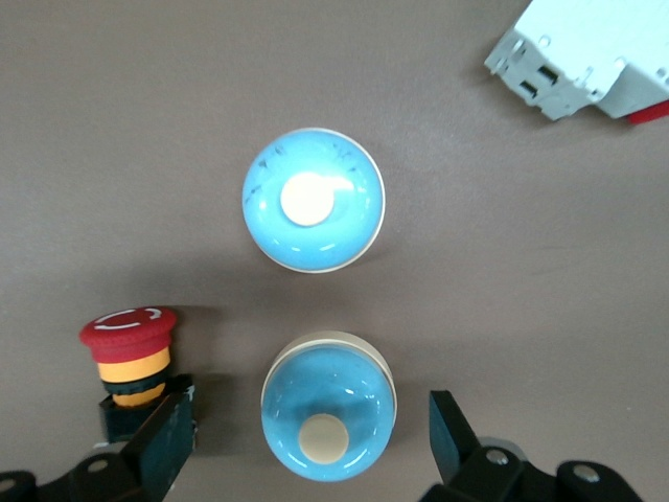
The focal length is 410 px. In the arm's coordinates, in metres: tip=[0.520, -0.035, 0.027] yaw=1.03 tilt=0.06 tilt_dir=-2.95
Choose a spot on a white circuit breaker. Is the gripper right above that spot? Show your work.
White circuit breaker: pixel (572, 54)
Spot straight below the gripper: (310, 399)
Error right in the image ~ 0.099 m
Error up in the image ~ 0.133 m
Image right, in the arm's axes = (cos(yaw), sin(yaw)) = (cos(1.03), sin(1.03)) = (0.515, 0.857)
Image up, in the arm's axes = (-sin(yaw), cos(yaw)) = (-0.857, 0.515)
Move = error right * image right + error up * image up = 0.099 * (0.515, 0.857) + 0.133 * (-0.857, 0.515) = (-0.063, 0.153) m
Goal = tip + move = (0.520, -0.035) + (-0.063, 0.153) = (0.457, 0.118) m
Length of the move = sqrt((-0.063)**2 + 0.153**2) = 0.165 m
Lined up (within 0.02 m)? 0.165 >= 0.02, so no
